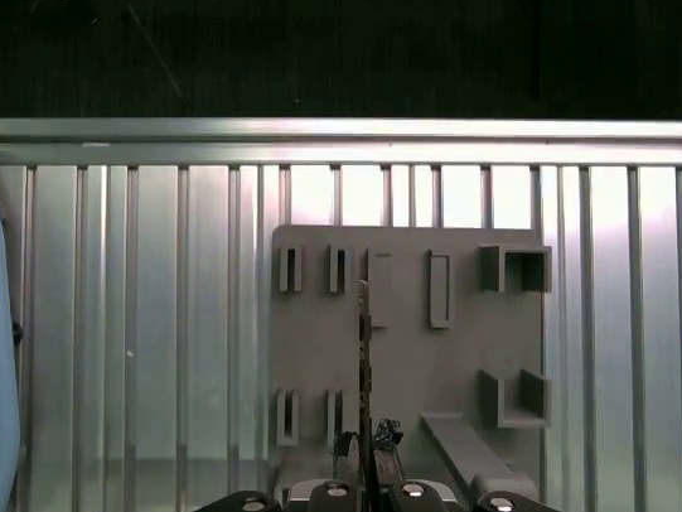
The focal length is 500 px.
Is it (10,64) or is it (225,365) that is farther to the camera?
(10,64)

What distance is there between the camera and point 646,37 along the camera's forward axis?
1215 mm

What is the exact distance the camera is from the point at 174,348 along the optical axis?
0.38m

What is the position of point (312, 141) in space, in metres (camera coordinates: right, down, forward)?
(-0.023, -0.090, 0.390)

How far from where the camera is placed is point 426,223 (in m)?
0.39

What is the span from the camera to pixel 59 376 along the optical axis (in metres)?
0.38

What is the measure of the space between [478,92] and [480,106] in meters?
0.04

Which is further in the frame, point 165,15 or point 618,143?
point 165,15

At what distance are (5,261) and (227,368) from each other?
0.18 m

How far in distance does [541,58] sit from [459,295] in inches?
40.94

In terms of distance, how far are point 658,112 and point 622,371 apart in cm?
108.0

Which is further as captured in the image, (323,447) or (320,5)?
(320,5)

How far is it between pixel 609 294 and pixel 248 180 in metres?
0.30

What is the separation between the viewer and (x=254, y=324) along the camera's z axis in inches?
15.10

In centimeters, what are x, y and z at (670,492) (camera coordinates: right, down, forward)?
(25.7, 18.4, 39.4)

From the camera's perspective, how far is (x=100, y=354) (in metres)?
0.38

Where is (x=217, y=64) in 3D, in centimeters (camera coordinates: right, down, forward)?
(-29.5, -45.5, 117.0)

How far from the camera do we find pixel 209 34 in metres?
1.17

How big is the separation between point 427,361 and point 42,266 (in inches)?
11.99

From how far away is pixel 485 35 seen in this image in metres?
1.20

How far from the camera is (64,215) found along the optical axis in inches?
14.91
